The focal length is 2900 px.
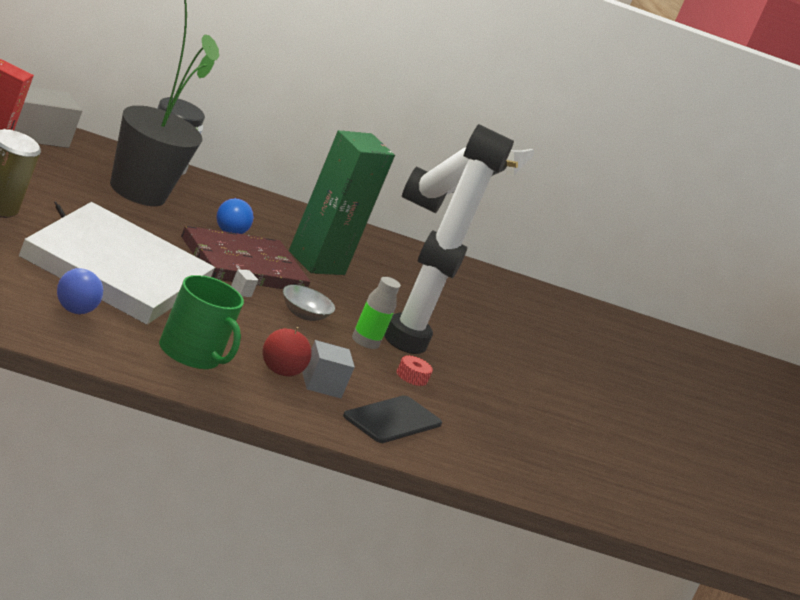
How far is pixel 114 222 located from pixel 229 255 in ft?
0.615

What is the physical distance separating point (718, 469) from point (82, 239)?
1.023 meters

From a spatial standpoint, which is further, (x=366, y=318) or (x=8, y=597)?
(x=8, y=597)

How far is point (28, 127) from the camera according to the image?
448.3 centimetres

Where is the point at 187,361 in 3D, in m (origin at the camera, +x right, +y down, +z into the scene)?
(-0.295, 0.085, 4.023)

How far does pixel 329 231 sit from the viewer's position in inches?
174.71

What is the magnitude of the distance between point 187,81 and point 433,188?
412 millimetres

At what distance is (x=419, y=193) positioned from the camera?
440.9 cm

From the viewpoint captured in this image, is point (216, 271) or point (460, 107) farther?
point (460, 107)

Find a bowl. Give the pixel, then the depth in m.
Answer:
[307, 303], 4.345 m

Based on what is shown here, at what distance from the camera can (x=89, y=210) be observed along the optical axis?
428.9 cm

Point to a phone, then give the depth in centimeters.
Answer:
(392, 419), 410.3 centimeters

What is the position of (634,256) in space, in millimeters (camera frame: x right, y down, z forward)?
(390, -72, 4827)

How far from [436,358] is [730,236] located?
701mm

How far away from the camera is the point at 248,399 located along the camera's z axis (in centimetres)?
400.6

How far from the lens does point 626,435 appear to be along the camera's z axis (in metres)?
4.379

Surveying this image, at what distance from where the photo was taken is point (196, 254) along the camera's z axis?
171.37 inches

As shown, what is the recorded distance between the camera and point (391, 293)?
14.027 feet

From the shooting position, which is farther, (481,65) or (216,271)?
(481,65)
